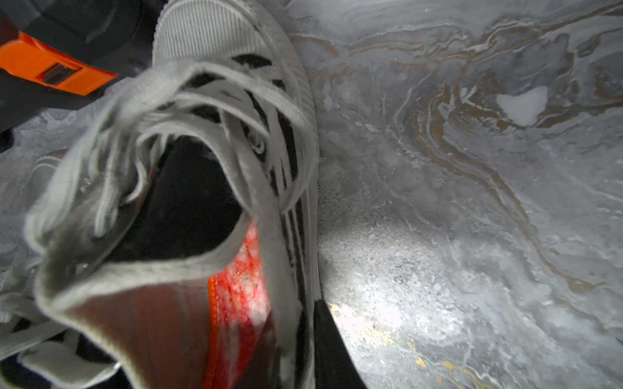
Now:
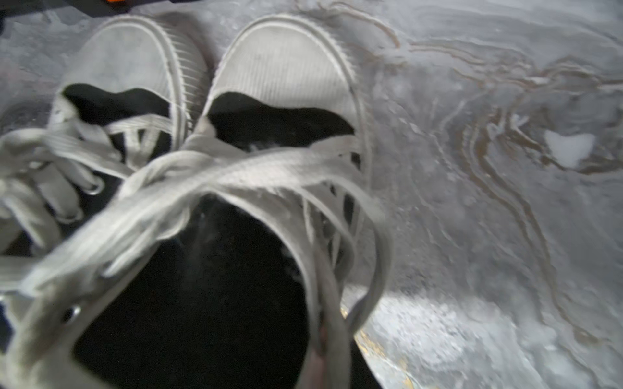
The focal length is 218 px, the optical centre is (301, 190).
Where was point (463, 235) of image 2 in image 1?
[439, 216]
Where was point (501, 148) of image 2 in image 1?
[456, 124]
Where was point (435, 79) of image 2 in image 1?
[379, 76]
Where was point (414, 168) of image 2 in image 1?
[379, 165]
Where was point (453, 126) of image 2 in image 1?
[406, 116]
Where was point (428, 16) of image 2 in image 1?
[358, 17]
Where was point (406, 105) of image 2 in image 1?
[358, 108]
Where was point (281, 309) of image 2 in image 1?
moved
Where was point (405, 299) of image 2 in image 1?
[399, 287]
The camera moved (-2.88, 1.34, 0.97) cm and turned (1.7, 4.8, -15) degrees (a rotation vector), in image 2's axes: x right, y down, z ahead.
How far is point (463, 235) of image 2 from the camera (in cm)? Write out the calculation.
In image 1: (439, 216)
Lens distortion: small
With the camera's turn undone = (439, 216) rotated by (-1.7, -4.8, 15) degrees = (404, 252)
Shift in x = 404 − 463 = -59 px
Pixels from centre = 404 − 301 = 103 px
Depth = (focal length × move right − pixels from centre × move ahead) / shift = (218 × (-2.88) − 103 × 0.97) / (-59) = (-627.84 − 99.91) / (-59) = -727.75 / (-59) = 12.3 cm
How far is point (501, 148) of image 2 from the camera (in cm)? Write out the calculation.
In image 1: (456, 124)
Lens distortion: small
With the camera's turn undone = (456, 124) rotated by (-1.7, -4.8, 15) degrees = (439, 172)
Shift in x = 439 − 501 = -62 px
Pixels from centre = 439 − 301 = 138 px
Depth = (focal length × move right − pixels from centre × move ahead) / shift = (218 × (-2.88) − 138 × 0.97) / (-62) = (-627.84 − 133.86) / (-62) = -761.7 / (-62) = 12.3 cm
